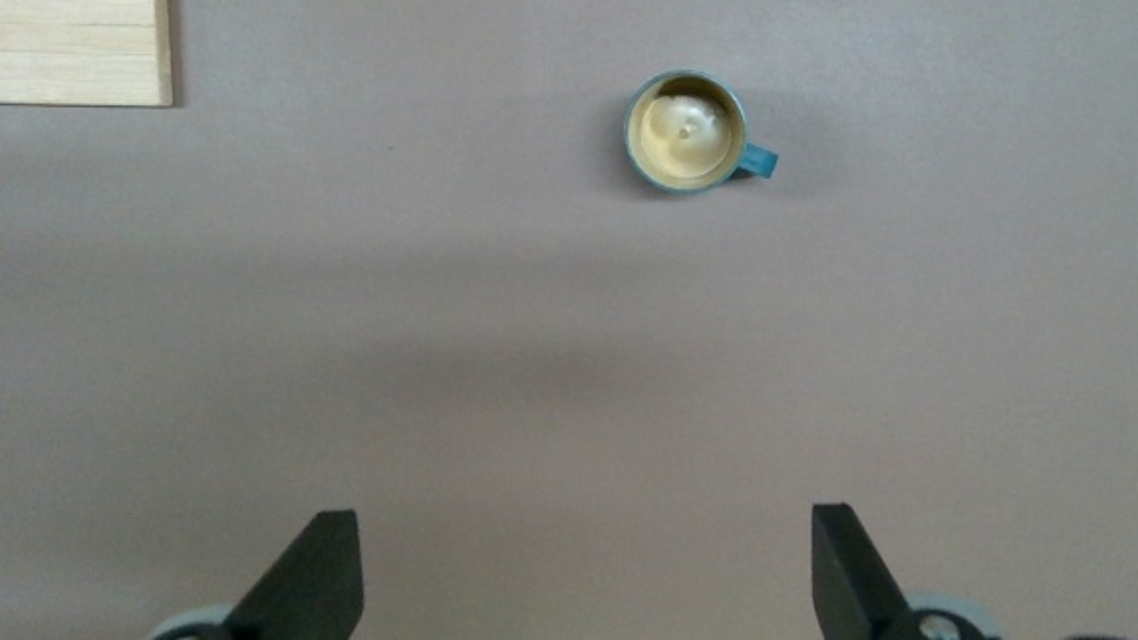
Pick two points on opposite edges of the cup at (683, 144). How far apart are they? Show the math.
True size ≈ 8.7 cm
Opposite edges: (641, 173), (741, 107)
Size in pixels = √((741 − 641)² + (173 − 107)²) = 120 px
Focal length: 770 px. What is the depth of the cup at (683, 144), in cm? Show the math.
Distance = focal length × true size ÷ size in pixels = 770 × 8.7 ÷ 120 = 55.8 cm
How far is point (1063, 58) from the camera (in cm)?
57.2
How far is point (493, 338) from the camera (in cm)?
63.9
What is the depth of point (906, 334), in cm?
61.2
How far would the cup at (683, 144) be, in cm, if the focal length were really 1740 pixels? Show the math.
Distance = focal length × true size ÷ size in pixels = 1740 × 8.7 ÷ 120 = 126.1 cm
